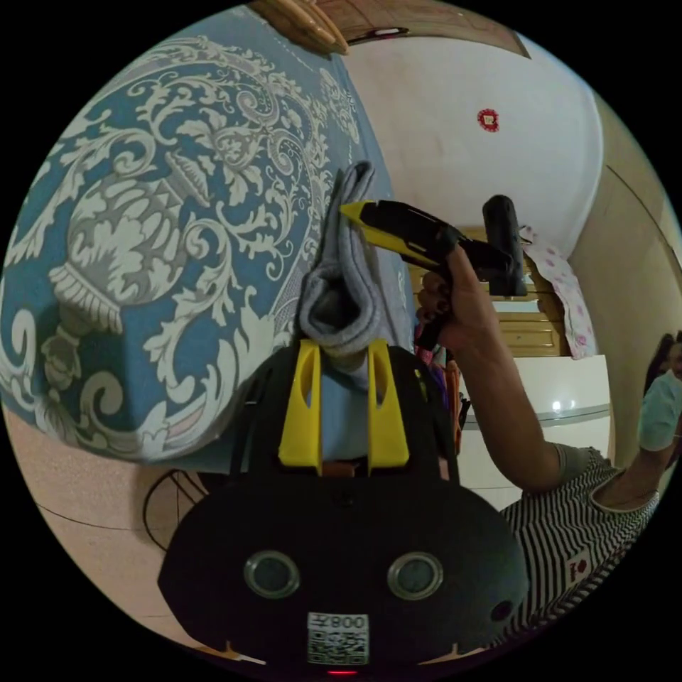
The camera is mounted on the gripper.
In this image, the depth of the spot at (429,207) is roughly 91.4 in.
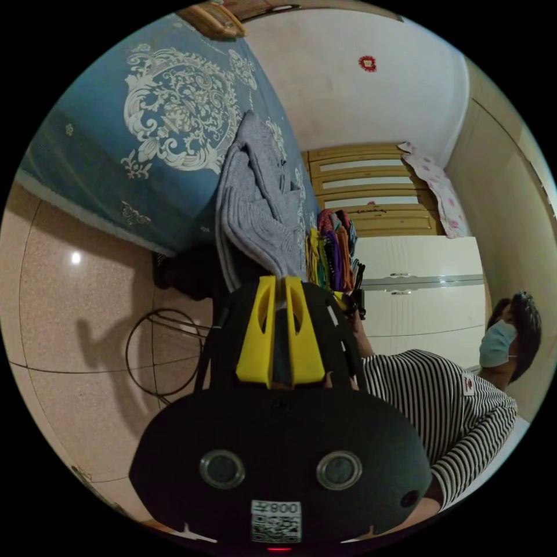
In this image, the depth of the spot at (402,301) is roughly 65.7 in.
